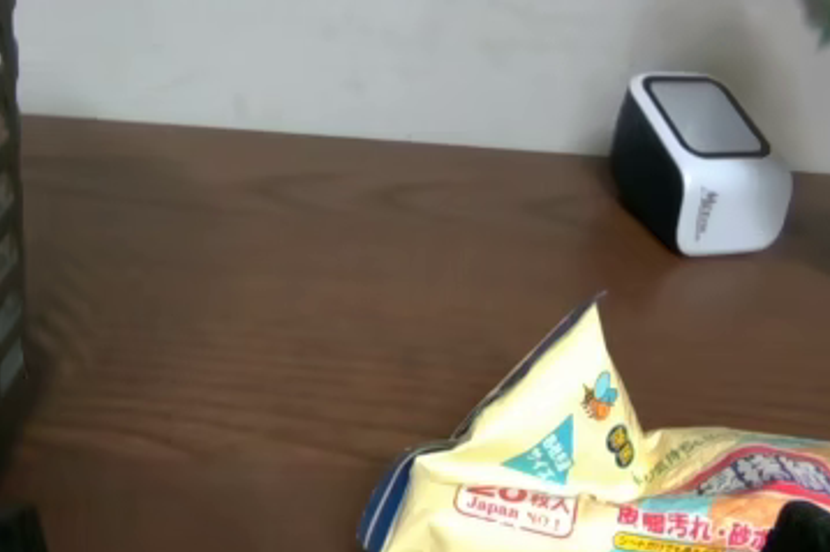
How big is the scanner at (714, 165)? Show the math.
Physical span ~ 11.8 cm
Endpoints: (609, 165), (784, 165)
Span in pixels = 784 - 609 = 175 px
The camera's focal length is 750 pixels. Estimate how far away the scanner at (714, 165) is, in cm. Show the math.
Distance = focal length * physical span / span in pixels = 750 * 11.8 / 175 = 50.6 cm
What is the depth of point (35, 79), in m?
0.57
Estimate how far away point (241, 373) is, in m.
0.36
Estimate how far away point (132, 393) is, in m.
0.34
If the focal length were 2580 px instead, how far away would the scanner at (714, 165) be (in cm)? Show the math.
Distance = focal length * physical span / span in pixels = 2580 * 11.8 / 175 = 174.0 cm
